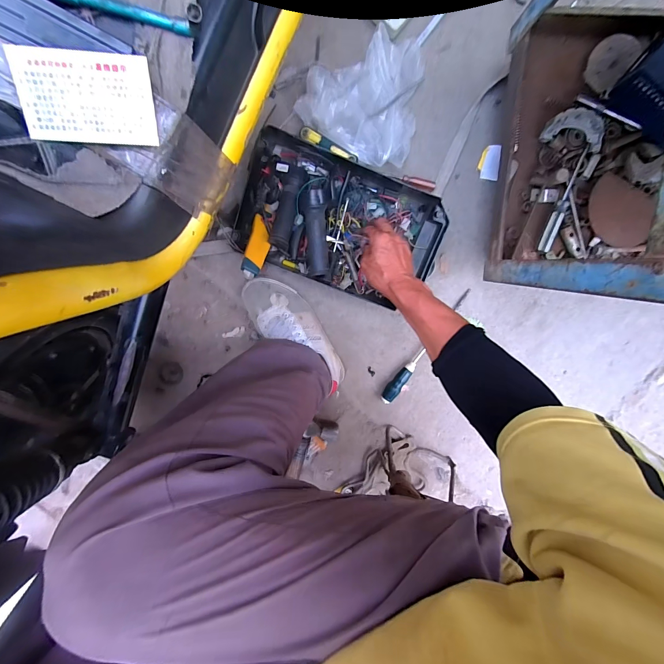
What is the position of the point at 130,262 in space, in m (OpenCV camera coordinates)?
(-0.177, -0.061, 0.282)

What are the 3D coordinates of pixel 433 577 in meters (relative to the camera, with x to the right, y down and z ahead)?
(0.095, 0.229, 0.299)

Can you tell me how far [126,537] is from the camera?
22.1 centimetres

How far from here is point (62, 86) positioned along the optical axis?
8.94 inches

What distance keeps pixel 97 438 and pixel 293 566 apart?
325 mm

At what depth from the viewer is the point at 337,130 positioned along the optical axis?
22.21 inches

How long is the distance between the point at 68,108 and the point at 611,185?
73.9cm

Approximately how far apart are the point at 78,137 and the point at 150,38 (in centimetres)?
9.1

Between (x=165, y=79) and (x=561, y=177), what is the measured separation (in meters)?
0.58

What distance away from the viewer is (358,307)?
666mm

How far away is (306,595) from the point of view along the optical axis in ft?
0.85

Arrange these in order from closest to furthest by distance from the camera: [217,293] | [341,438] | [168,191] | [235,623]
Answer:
[235,623]
[168,191]
[217,293]
[341,438]

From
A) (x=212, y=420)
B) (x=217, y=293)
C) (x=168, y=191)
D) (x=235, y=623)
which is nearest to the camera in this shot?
(x=235, y=623)

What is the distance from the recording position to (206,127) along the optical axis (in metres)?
0.29

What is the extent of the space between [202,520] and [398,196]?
1.869 ft

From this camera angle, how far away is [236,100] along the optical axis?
320 millimetres

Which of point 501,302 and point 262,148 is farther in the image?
point 501,302

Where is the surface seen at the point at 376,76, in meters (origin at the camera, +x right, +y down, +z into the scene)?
(0.073, -0.416, 0.521)

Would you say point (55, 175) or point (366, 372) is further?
point (366, 372)

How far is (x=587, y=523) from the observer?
19.0 centimetres

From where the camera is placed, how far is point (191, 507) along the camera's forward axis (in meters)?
0.25

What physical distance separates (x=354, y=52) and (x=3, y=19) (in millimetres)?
529

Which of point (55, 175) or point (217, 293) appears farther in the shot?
point (217, 293)
